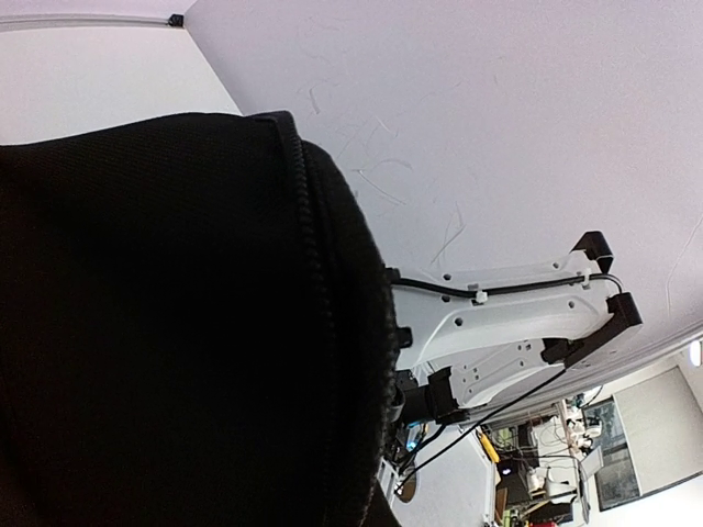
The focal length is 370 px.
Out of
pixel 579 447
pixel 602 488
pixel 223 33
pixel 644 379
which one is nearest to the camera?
pixel 223 33

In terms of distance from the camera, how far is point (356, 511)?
0.194ft

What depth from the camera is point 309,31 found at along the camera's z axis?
538 mm

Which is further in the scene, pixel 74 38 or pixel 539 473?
pixel 539 473

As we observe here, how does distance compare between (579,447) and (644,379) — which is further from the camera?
(644,379)

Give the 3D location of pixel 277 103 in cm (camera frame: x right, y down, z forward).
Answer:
(-11.3, -26.6, 60.8)

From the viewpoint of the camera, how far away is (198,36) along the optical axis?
584 millimetres

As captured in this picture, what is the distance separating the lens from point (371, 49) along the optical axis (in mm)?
528

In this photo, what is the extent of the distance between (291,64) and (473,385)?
584mm

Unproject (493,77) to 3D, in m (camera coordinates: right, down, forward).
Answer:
(0.231, -0.274, 0.495)

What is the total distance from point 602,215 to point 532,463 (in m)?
2.830

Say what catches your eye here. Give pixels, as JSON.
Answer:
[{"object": "bag", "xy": [165, 329]}]

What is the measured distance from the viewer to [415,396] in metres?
0.559

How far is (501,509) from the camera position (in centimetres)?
144.5

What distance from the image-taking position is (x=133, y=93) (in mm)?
400

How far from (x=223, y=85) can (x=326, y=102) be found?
0.663 ft

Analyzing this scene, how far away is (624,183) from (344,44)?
1.699 feet

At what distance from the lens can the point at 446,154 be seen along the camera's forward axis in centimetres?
57.3
